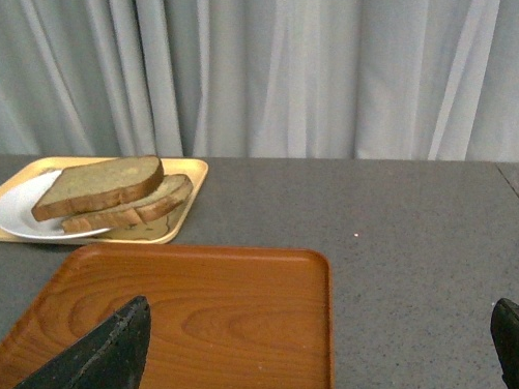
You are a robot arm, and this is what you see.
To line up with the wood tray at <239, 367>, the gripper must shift left.
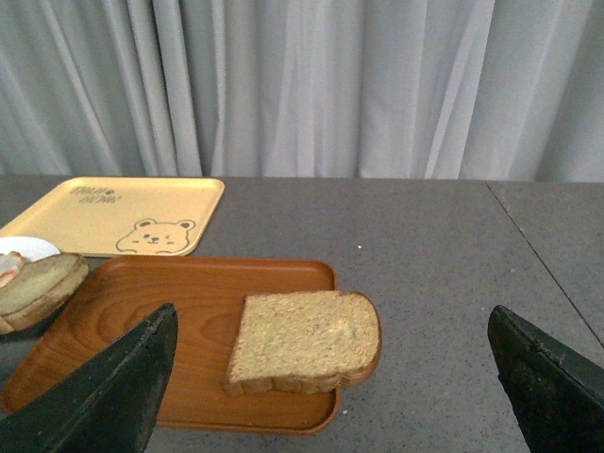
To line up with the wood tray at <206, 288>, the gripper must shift left.
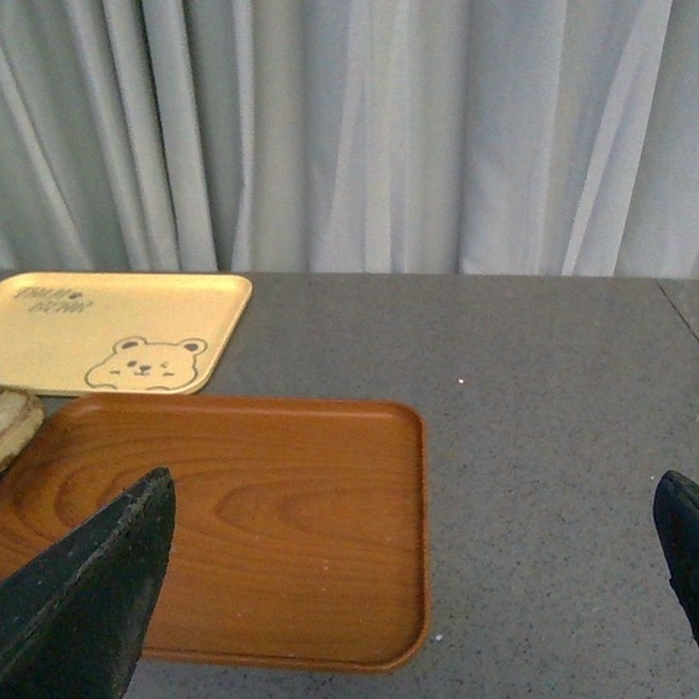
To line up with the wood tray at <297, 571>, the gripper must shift left.
